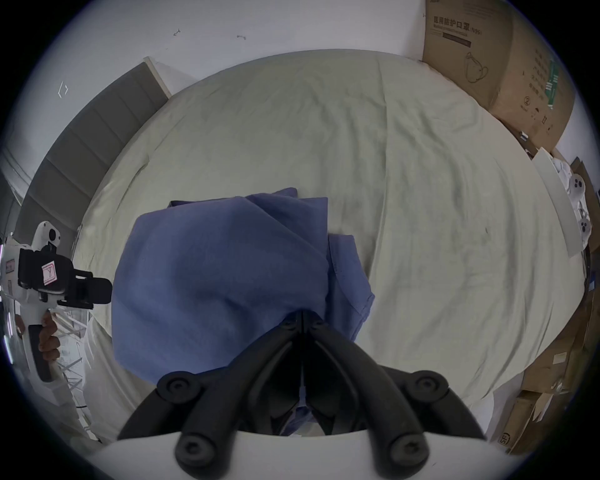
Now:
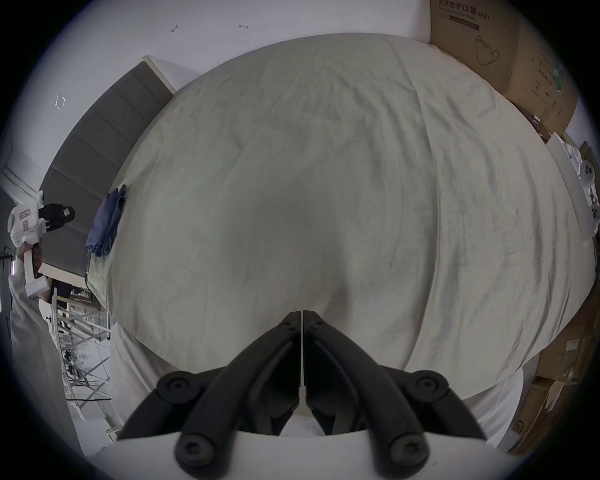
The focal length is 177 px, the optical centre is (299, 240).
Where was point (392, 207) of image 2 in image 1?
[330, 225]
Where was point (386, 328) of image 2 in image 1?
hidden
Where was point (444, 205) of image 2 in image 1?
[389, 223]
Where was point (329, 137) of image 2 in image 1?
[285, 154]
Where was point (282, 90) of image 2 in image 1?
[258, 104]
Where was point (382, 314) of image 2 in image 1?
hidden
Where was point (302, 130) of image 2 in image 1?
[263, 147]
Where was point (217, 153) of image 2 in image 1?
[190, 164]
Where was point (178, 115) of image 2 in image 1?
[167, 120]
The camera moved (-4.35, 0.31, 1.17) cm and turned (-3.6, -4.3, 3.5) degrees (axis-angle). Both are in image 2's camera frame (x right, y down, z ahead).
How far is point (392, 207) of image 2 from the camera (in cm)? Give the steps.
In image 1: (330, 225)
Lens distortion: too large to triangulate
Depth by eye ≈ 13.9 cm
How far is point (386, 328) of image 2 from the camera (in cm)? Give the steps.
In image 1: hidden, so can't triangulate
Depth by eye ≈ 11.3 cm
